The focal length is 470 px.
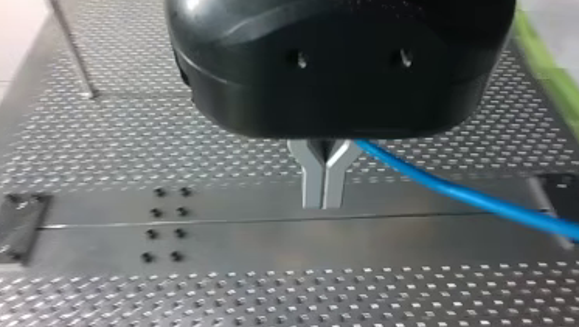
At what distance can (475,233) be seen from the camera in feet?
1.682

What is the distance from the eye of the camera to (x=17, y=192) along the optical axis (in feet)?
1.849

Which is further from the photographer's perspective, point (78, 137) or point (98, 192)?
point (78, 137)

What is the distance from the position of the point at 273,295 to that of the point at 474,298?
0.641 feet

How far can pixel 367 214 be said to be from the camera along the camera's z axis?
533mm

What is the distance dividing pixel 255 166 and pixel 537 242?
32.8 centimetres

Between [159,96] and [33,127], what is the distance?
17.2 cm

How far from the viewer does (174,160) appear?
1.961ft

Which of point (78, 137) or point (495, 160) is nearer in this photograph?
point (495, 160)

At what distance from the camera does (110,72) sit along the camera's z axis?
73.1 centimetres

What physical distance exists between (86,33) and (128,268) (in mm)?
496

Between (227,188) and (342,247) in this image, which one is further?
(227,188)

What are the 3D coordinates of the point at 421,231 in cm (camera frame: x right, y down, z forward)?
(14.4, 7.5, 51.5)

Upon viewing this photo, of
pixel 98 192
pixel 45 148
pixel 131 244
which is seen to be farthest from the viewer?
pixel 45 148

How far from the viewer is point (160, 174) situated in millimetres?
581

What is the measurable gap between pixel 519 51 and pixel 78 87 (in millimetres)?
678

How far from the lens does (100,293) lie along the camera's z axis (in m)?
0.469

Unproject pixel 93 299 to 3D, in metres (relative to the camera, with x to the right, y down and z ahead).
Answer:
(-0.193, 0.135, 0.465)

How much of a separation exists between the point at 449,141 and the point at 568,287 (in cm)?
22.1

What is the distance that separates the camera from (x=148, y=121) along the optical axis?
65.1 cm

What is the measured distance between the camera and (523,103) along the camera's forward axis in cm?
66.2

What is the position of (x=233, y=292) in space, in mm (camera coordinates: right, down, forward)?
(-56, 129, 469)

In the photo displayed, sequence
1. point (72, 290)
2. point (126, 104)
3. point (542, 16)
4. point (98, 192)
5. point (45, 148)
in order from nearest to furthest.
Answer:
point (72, 290)
point (98, 192)
point (45, 148)
point (126, 104)
point (542, 16)
